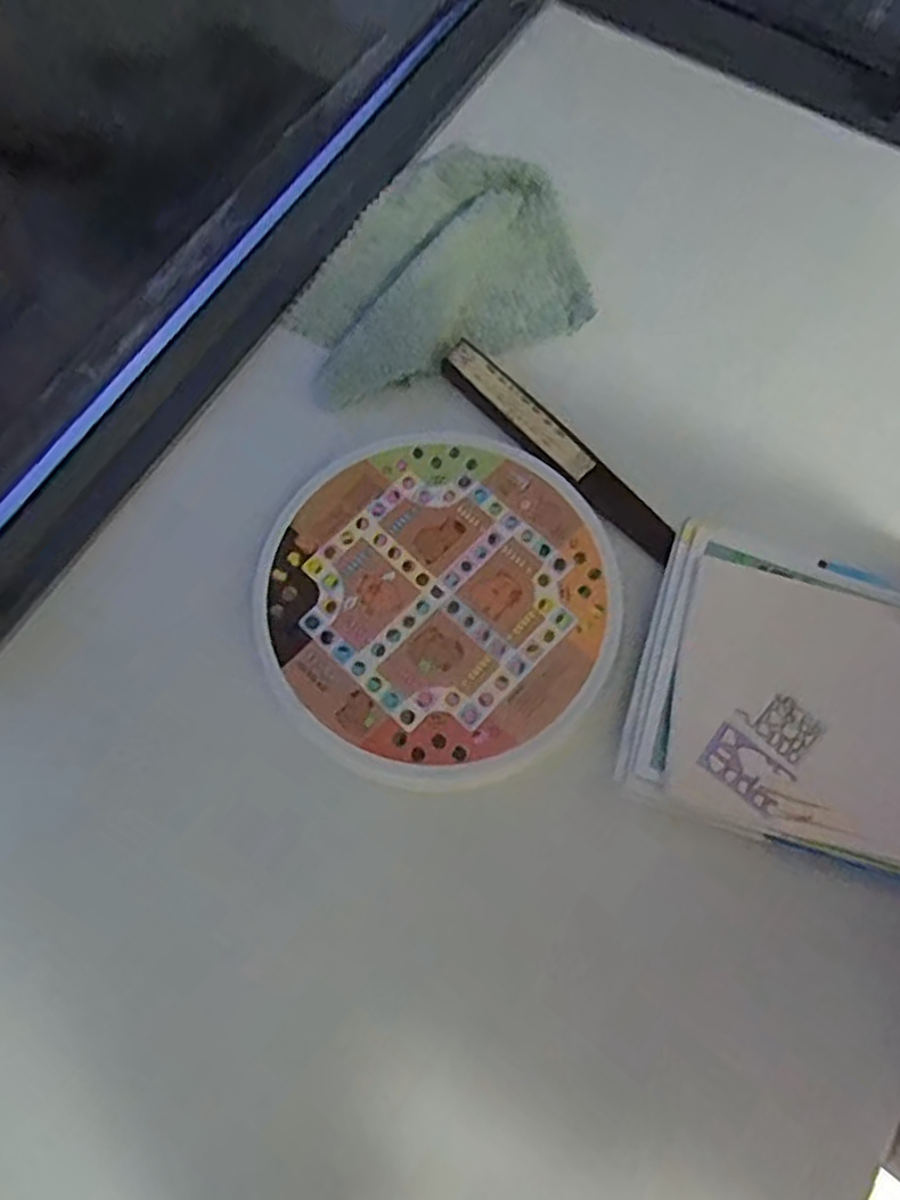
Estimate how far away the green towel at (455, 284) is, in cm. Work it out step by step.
Endpoints: (282, 321), (568, 230)
Actual span ≈ 26.8 cm
Span in the image = sqrt((568 - 282)^2 + (321 - 230)^2) = 300 px
Focal length ≈ 750 px
Distance from the camera = focal length * actual span / span in the image = 750 * 26.8 / 300 = 67.0 cm
